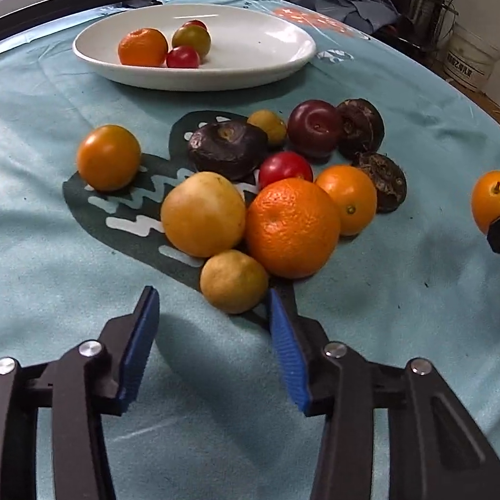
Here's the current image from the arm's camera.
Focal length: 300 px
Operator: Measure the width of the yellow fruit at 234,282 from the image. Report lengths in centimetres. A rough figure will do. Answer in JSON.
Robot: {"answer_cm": 3}
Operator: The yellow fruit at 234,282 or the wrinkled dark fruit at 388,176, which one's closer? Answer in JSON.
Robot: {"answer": "yellow fruit"}
